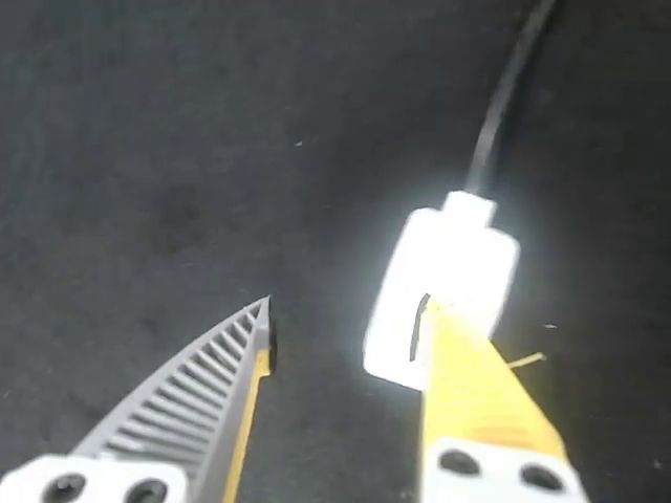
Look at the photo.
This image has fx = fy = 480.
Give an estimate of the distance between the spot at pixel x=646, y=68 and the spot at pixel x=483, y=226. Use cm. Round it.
The distance is about 6 cm.

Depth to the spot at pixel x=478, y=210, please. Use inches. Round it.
Looks like 5 in.

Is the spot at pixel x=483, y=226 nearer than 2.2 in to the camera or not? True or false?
False.

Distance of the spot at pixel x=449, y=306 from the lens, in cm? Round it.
12 cm from the camera.

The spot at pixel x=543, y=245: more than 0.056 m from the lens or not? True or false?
True.

